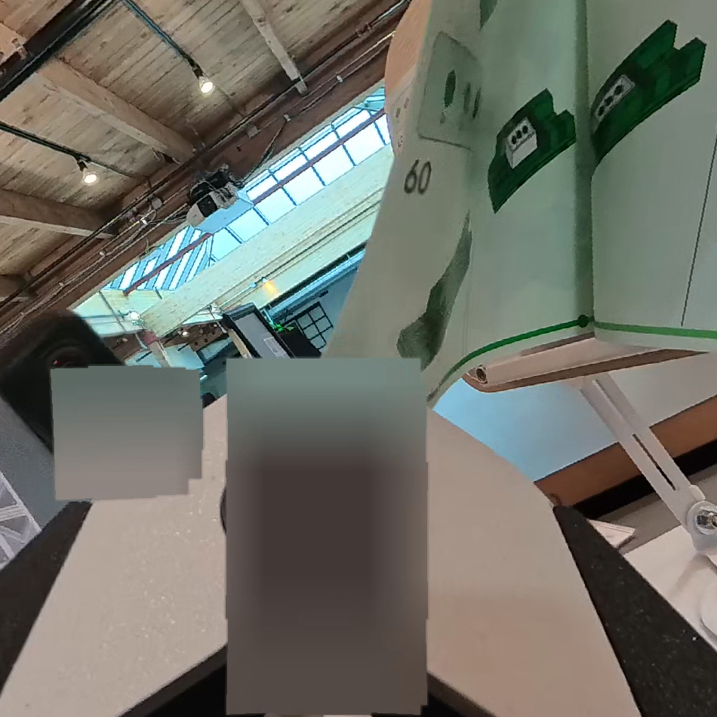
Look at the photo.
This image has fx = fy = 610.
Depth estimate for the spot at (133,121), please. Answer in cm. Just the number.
499.7
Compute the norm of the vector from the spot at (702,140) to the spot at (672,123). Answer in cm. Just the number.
1.3
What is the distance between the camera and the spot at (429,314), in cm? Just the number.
18.2
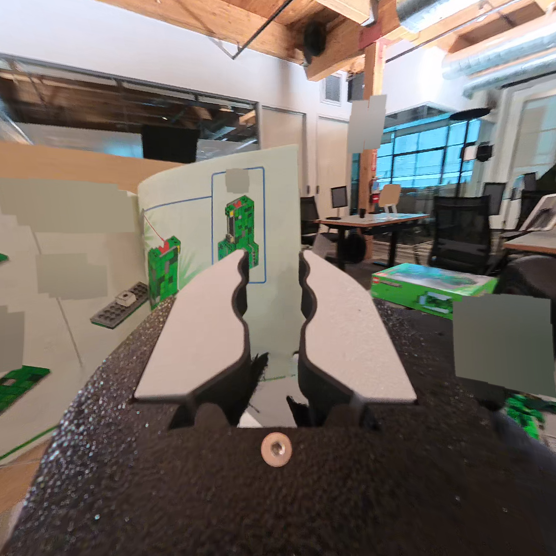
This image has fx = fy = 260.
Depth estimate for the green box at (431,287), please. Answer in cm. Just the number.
70.6
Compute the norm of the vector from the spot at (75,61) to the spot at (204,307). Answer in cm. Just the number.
403.3
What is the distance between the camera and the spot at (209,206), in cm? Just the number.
19.7
